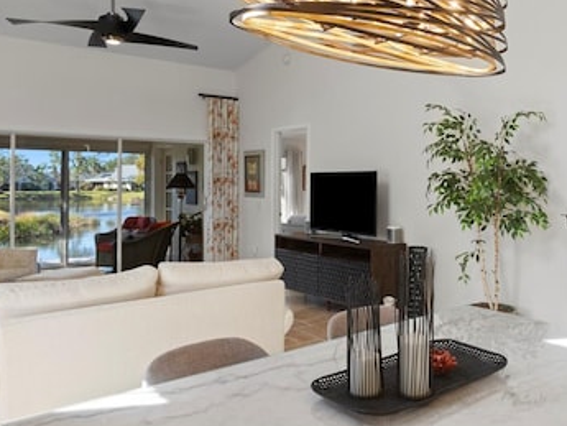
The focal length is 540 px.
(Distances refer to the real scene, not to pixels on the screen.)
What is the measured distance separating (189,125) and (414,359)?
22.1 feet

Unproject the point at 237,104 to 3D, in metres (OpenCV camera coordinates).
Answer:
(-0.63, -1.58, 7.98)

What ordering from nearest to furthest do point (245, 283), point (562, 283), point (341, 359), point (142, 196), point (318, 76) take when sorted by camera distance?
point (341, 359), point (245, 283), point (562, 283), point (318, 76), point (142, 196)

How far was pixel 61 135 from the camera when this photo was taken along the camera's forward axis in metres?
7.00

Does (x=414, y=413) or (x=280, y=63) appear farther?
(x=280, y=63)

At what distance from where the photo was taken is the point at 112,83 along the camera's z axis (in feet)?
23.6

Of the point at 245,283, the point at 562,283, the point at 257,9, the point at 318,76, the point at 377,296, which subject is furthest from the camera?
the point at 318,76

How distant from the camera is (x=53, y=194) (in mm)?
7126

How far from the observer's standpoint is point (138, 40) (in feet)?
15.0

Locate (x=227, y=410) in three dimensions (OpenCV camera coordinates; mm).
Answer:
(-134, 507, 1471)

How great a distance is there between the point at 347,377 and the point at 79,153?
6.34 m

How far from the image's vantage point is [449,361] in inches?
62.2

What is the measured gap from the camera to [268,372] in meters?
1.75

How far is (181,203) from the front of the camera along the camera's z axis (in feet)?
26.7

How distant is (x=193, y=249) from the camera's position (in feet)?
26.4

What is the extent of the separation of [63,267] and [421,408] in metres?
6.57

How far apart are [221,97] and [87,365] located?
556 cm

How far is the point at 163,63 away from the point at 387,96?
3.45 metres

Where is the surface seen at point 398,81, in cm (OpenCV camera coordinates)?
(115, -132, 525)

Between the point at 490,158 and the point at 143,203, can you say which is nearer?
the point at 490,158

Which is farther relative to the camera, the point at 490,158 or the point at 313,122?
the point at 313,122

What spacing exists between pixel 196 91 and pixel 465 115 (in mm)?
4328

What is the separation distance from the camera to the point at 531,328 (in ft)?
6.95
